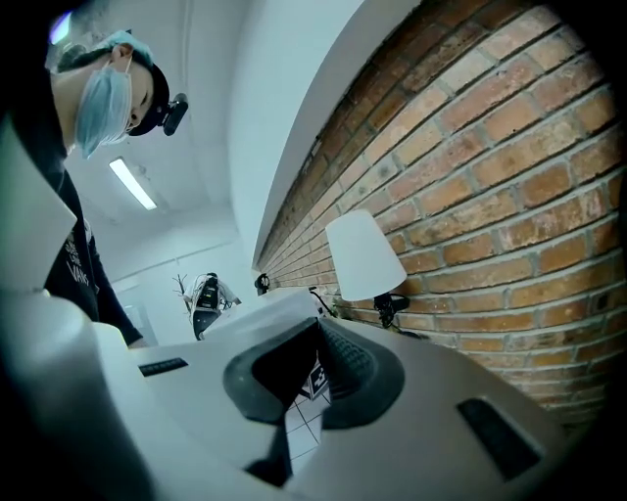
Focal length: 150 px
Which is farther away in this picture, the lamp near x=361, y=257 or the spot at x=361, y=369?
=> The lamp near x=361, y=257
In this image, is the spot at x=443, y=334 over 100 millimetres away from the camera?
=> Yes
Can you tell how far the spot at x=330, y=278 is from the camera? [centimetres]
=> 67.3 centimetres
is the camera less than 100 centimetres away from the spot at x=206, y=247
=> No
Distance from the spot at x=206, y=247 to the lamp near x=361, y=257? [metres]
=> 3.361 metres
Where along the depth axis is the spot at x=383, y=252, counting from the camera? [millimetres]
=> 276 millimetres
